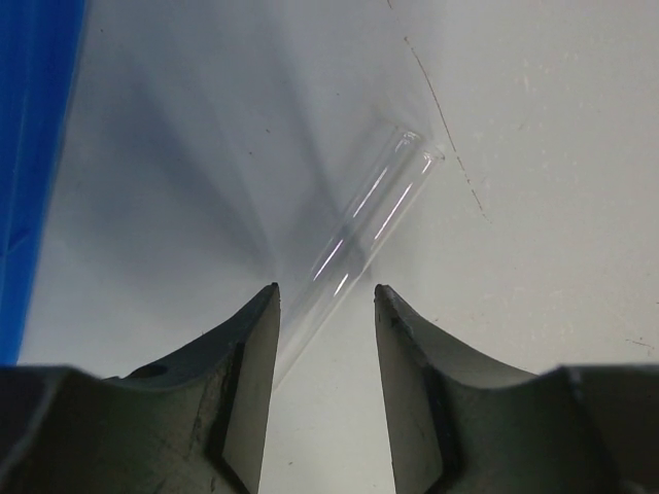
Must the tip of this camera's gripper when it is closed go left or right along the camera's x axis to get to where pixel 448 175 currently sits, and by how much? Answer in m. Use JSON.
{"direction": "right", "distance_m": 0.041}

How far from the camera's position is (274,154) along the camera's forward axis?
13.1cm

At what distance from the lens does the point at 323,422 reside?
0.208 meters

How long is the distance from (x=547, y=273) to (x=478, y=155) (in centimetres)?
6.0

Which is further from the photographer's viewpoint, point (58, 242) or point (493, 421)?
point (58, 242)

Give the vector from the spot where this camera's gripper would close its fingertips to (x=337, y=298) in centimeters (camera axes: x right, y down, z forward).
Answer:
(0.4, 0.2, 1.4)

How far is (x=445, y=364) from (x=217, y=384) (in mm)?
42

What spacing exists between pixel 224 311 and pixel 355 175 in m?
0.079

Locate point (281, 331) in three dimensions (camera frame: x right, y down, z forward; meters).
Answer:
(-0.022, 0.035, 0.173)

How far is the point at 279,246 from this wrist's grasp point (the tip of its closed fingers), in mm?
26

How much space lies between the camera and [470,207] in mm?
141

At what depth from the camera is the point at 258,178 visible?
13.5 centimetres

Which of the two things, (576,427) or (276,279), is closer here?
(576,427)

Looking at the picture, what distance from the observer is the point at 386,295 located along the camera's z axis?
131 mm

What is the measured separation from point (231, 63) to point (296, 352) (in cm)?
11.9

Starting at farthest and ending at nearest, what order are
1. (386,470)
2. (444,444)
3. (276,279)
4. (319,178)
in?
(386,470) > (276,279) > (319,178) > (444,444)

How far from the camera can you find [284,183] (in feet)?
0.447

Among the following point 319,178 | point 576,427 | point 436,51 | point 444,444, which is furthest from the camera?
point 319,178

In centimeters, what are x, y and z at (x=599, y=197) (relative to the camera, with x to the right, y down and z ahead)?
(9.3, -1.8, 13.9)

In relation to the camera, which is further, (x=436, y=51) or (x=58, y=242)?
(x=58, y=242)

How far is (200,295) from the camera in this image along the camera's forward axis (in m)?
0.162

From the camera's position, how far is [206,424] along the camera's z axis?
0.207 ft

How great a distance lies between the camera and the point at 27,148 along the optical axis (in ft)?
0.397

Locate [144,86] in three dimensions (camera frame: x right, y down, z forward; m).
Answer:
(-0.056, -0.049, 0.119)

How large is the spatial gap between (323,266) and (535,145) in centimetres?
8.4

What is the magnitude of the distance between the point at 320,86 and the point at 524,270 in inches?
4.06

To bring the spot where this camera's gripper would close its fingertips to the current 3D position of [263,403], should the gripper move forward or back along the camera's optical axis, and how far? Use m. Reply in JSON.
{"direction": "back", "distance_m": 0.036}
